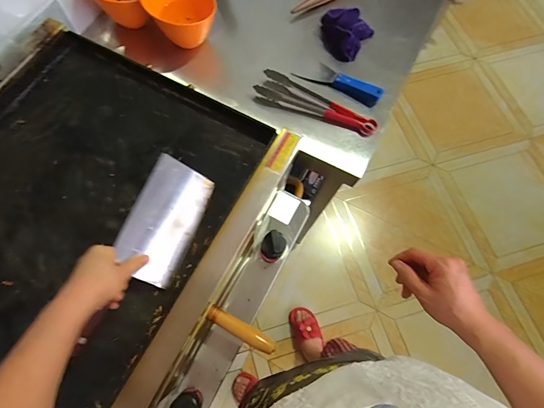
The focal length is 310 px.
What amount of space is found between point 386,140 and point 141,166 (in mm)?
1328

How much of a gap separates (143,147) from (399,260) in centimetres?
46.6

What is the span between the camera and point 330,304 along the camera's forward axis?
133.3 cm

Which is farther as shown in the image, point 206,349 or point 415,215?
point 415,215

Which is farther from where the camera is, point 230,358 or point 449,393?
point 230,358

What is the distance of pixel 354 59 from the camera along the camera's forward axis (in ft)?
2.622

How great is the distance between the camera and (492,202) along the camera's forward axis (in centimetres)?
167.2

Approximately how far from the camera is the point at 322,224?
56.17 inches

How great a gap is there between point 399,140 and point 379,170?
0.203 metres

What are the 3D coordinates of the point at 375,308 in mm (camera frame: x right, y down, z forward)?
(428, 437, 1345)

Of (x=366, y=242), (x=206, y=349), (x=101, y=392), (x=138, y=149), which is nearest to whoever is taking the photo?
(x=101, y=392)

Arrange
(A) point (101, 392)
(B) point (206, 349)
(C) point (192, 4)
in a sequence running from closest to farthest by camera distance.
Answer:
(A) point (101, 392)
(B) point (206, 349)
(C) point (192, 4)

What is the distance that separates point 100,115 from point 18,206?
216mm

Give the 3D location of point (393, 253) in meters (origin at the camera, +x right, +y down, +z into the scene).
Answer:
(0.536, 0.218, 1.431)

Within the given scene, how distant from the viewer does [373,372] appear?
313mm

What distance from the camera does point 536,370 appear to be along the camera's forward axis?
0.358 m

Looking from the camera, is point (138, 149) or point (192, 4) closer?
point (138, 149)

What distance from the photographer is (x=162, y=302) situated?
0.472 m

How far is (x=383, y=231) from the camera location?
58.36 inches

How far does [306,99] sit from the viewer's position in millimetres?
746

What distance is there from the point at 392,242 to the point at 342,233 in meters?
0.231

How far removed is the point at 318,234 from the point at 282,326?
1.384 ft

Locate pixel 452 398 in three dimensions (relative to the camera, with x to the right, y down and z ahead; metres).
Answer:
(0.143, 0.156, 0.262)
